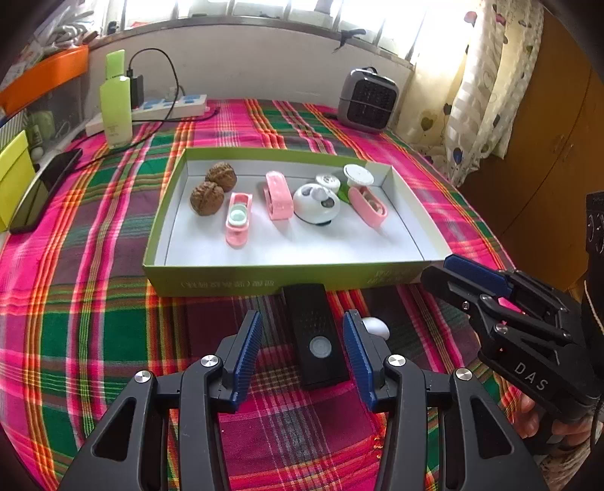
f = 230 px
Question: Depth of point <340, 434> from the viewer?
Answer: Looks like 11.0cm.

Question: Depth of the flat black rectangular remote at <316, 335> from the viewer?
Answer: Looks like 12.8cm.

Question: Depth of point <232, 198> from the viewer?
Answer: Looks like 17.9cm.

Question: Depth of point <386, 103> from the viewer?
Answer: Looks like 37.6cm.

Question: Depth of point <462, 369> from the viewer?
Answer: Looks like 6.5cm.

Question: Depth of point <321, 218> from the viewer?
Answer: Looks like 20.4cm.

